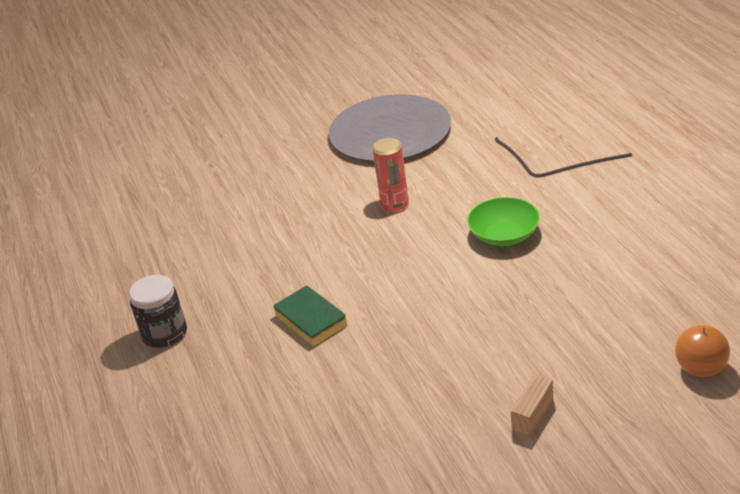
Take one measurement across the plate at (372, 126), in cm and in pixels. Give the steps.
Physical size ≈ 24.9 cm
Edges: (329, 130), (450, 121)
Apparent size = sqrt((450 - 329)^2 + (130 - 121)^2) = 121 px
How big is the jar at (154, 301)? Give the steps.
Physical size ≈ 12.0 cm
Edges: (146, 276), (169, 346)
Apparent size = sqrt((169 - 146)^2 + (346 - 276)^2) = 74 px
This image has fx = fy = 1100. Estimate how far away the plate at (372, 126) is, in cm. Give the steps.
Distance = focal length * physical size / apparent size = 1100 * 24.9 / 121 = 226.4 cm
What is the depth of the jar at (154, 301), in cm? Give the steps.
Distance = focal length * physical size / apparent size = 1100 * 12.0 / 74 = 178.4 cm
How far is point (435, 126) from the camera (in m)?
2.221
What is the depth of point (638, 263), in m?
1.826
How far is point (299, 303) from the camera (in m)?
1.817
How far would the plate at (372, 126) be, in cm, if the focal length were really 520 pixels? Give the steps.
Distance = focal length * physical size / apparent size = 520 * 24.9 / 121 = 107.0 cm
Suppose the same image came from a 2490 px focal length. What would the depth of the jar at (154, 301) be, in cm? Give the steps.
Distance = focal length * physical size / apparent size = 2490 * 12.0 / 74 = 403.8 cm
